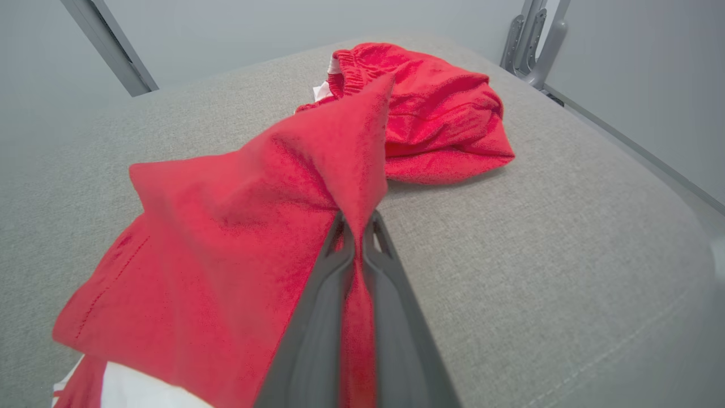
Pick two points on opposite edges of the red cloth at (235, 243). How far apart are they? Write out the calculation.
True span ≈ 30.1 cm
Opposite edges: (111, 360), (433, 57)
Apparent span = √((433 - 111)² + (360 - 57)²) = 442 px
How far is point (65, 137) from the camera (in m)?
0.312
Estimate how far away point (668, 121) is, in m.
0.523
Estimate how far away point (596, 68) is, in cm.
61.9
